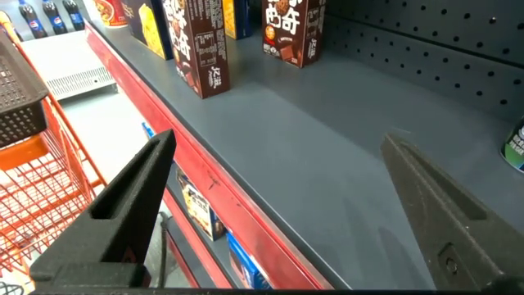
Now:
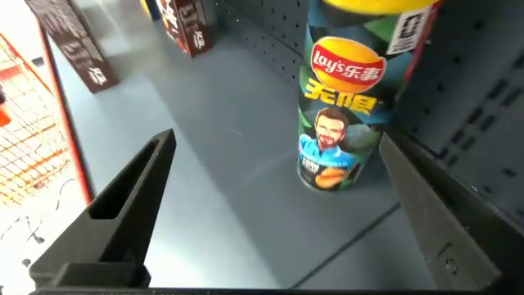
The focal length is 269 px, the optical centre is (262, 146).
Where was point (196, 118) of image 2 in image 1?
[332, 121]
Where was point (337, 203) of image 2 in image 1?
out of view
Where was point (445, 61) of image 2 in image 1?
out of view
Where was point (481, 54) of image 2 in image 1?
out of view
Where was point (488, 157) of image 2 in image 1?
out of view
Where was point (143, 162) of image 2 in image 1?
on the gripper
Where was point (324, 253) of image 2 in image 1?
out of view
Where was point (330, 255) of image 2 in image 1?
out of view
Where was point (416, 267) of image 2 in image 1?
out of view
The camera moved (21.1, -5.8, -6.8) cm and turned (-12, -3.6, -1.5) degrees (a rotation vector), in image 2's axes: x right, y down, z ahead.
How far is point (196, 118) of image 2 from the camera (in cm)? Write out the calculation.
In image 1: (332, 121)
Lens distortion: small
Without the rotation = (332, 121) rotated by (12, 3.6, 1.5) degrees = (355, 63)
Parallax in x = 355 - 196 = 159 px
Pixels from centre = 355 - 262 = 93 px
Depth = (focal length × move right - pixels from centre × move ahead) / parallax = (269 × 21.1 - 93 × (-6.8)) / 159 = (5675.9 - (-632.4)) / 159 = 6308.3 / 159 = 39.7 cm
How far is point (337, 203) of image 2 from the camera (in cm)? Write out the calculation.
In image 1: out of view, so can't triangulate
Depth ≈ 30.3 cm
